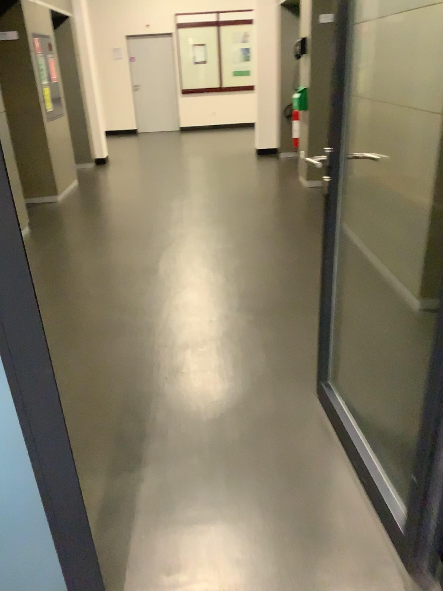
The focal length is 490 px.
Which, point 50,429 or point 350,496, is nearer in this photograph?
point 50,429

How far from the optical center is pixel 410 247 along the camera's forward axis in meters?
2.95

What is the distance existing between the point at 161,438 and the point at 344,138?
4.41 ft

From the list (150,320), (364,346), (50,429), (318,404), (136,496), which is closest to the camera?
(50,429)

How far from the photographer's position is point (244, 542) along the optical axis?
1.55 meters

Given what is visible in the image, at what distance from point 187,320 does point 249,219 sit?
208cm

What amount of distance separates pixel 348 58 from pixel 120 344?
184 cm

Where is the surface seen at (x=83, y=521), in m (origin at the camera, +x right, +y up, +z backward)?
(-0.32, -0.54, -1.13)

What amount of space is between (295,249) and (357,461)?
2417 mm

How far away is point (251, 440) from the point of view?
197 centimetres

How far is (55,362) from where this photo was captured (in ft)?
8.56

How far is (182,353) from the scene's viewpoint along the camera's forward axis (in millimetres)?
2617

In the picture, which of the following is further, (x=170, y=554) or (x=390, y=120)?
(x=390, y=120)

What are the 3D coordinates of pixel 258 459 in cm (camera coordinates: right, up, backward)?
(15, -65, -188)

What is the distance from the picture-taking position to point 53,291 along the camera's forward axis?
3.47 metres

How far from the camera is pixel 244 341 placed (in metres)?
2.69

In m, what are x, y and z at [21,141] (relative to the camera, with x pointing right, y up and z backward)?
(-1.90, 1.41, -4.67)

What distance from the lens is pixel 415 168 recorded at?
2.82 metres

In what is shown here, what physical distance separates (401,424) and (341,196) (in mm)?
977

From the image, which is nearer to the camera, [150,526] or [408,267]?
[150,526]

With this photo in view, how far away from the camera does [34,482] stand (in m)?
1.10

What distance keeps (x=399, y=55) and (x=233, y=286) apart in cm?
175

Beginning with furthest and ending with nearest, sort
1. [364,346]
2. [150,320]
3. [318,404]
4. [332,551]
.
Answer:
[150,320]
[364,346]
[318,404]
[332,551]
